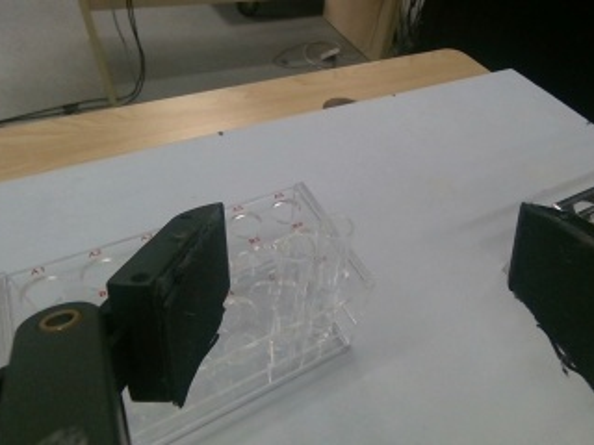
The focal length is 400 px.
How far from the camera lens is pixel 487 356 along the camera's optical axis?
0.818ft

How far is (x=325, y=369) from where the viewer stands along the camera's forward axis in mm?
240

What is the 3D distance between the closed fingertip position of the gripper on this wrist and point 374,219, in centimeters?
21.6

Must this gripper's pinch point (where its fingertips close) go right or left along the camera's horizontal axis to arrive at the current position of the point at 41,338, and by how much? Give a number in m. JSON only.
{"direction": "left", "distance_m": 0.056}

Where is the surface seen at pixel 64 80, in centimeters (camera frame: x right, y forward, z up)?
(-91.3, 165.4, 56.0)

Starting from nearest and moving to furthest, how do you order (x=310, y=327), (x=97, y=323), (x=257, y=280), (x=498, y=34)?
(x=97, y=323), (x=257, y=280), (x=310, y=327), (x=498, y=34)

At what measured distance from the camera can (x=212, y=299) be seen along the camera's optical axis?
0.288ft

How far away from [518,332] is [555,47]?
0.95 metres

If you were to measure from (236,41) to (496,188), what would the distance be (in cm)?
187.8

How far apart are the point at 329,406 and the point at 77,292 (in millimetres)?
143

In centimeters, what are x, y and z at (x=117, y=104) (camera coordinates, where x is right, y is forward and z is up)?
(-66.0, 154.5, 43.8)

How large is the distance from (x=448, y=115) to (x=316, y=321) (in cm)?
30.9

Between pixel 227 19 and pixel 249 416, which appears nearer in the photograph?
pixel 249 416

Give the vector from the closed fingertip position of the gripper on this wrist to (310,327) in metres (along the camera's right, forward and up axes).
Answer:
(-0.011, 0.107, -0.054)

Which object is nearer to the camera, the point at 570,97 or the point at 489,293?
the point at 489,293

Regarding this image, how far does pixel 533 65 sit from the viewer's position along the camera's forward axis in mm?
986

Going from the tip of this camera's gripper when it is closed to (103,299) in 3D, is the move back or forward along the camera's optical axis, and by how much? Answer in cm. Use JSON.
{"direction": "forward", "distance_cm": 7.4}

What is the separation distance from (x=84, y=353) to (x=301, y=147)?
330 mm

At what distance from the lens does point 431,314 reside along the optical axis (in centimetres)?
26.8

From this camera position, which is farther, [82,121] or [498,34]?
[498,34]

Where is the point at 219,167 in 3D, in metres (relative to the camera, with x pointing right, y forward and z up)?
(-0.065, 0.349, 0.047)

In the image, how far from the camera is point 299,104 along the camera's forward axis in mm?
456

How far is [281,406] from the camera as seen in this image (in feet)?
0.74

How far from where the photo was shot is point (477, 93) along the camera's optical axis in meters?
0.46

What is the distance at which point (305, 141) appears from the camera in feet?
1.25

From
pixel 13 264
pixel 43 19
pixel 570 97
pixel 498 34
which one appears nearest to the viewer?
pixel 13 264

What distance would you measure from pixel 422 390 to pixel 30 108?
1.73 m
